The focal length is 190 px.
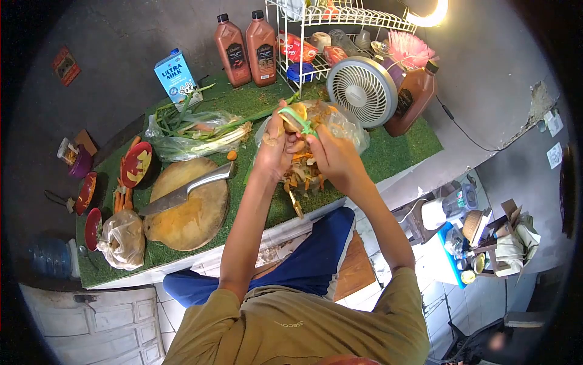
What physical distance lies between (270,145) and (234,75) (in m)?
0.375

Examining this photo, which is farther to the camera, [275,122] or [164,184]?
[164,184]

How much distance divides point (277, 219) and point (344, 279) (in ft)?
2.806

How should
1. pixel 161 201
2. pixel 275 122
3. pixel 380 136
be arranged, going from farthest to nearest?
1. pixel 380 136
2. pixel 161 201
3. pixel 275 122

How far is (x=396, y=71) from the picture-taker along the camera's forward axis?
16.45 inches

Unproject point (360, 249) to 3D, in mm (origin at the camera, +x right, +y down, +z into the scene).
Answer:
(438, 371, 1058)

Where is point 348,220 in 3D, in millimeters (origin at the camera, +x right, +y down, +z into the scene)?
(215, 112, 652)

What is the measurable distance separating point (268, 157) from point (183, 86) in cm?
41.7

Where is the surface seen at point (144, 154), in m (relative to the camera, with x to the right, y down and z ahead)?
(-0.449, -0.109, 0.441)

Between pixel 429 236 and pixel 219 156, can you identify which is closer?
pixel 219 156

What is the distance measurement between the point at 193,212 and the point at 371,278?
3.584ft

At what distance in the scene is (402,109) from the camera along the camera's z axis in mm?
380

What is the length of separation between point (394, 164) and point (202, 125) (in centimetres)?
53.8

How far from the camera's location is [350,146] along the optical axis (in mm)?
290

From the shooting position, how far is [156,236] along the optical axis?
371mm

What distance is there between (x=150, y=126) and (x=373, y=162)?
0.626m

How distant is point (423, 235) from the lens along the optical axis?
910 mm

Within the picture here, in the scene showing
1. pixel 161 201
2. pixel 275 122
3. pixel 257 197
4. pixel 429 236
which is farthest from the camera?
pixel 429 236

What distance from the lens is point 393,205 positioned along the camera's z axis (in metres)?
1.048

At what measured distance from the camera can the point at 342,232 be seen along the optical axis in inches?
24.70

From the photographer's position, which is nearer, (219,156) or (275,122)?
(275,122)

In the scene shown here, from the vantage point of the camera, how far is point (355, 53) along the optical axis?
0.471 metres

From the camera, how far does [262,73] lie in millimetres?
481
